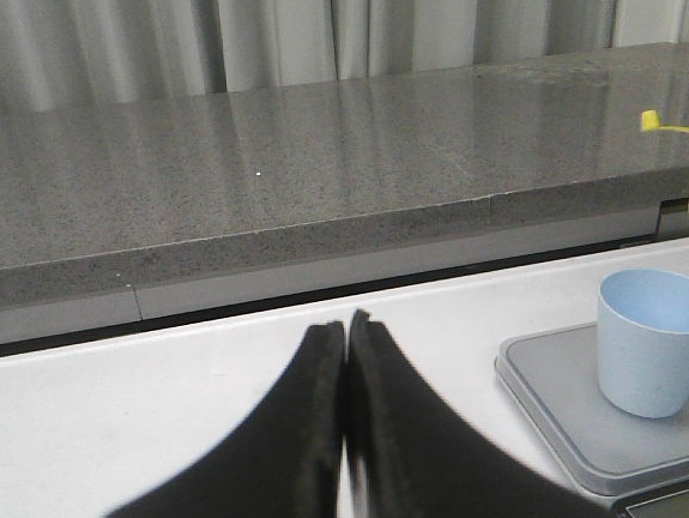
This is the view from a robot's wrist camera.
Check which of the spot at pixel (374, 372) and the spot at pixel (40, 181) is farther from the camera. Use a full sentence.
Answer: Of the spot at pixel (374, 372) and the spot at pixel (40, 181), the camera is farther from the spot at pixel (40, 181).
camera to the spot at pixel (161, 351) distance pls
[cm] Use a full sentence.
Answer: Measured from the camera, the spot at pixel (161, 351) is 57.6 centimetres away.
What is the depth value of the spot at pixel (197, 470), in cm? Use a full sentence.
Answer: Seen from the camera, the spot at pixel (197, 470) lies at a depth of 6.9 centimetres.
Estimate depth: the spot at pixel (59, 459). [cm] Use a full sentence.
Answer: From the lens, the spot at pixel (59, 459) is about 46.8 centimetres away.
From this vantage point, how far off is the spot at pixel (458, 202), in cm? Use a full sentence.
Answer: The camera's distance to the spot at pixel (458, 202) comes out to 60.7 centimetres.
